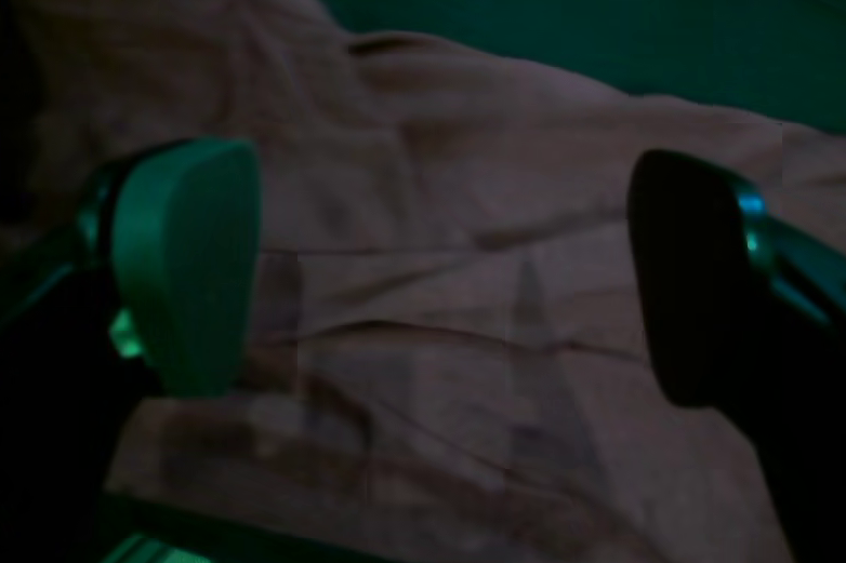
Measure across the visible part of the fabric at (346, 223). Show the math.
Actual span ≈ 19.2 cm
Edge pixels: (264, 528), (398, 32)
Span in the image = √((398 - 264)² + (528 - 32)²) = 514 px
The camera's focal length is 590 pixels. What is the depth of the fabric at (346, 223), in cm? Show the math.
Depth = focal length · actual span / span in the image = 590 · 19.2 / 514 = 22.0 cm
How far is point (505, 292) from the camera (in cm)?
22.0
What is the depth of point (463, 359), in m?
0.22
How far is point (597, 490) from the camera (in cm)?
21.9
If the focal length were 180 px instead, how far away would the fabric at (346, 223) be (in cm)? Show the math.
Depth = focal length · actual span / span in the image = 180 · 19.2 / 514 = 6.7 cm
